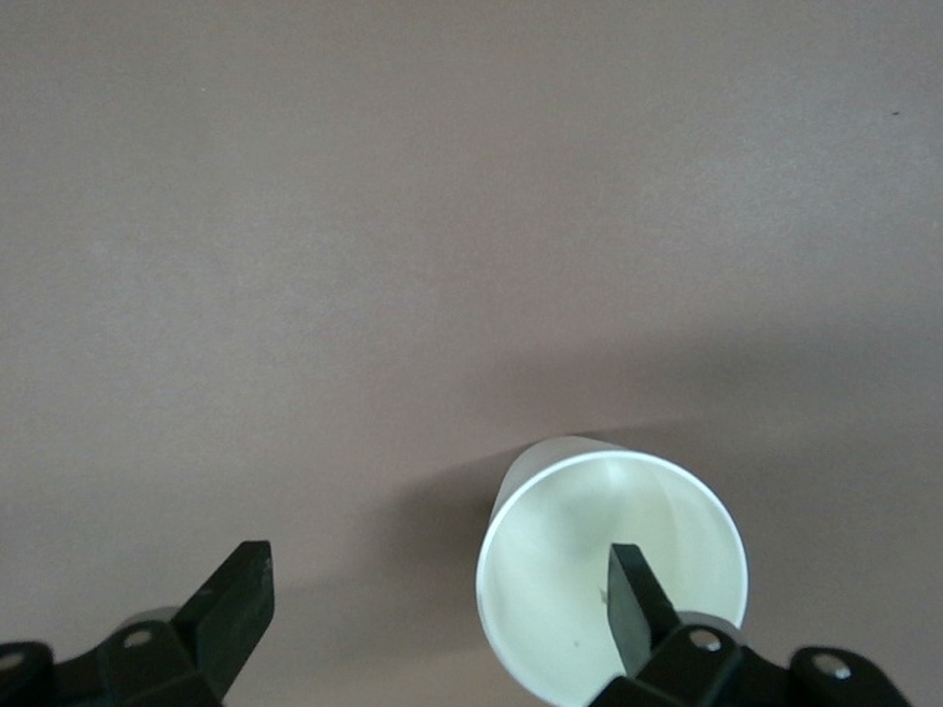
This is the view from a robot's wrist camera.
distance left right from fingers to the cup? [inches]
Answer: Right 2.1 inches.
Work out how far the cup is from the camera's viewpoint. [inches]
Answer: 9.4 inches.
